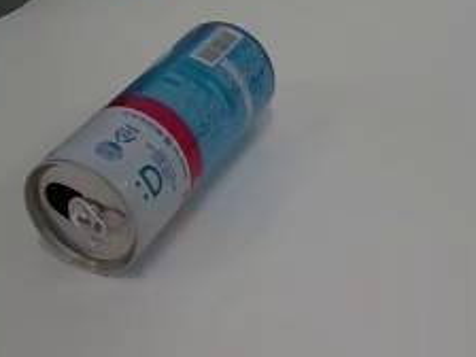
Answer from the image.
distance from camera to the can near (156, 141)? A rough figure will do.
0.33 m
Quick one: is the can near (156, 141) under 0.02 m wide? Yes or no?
no
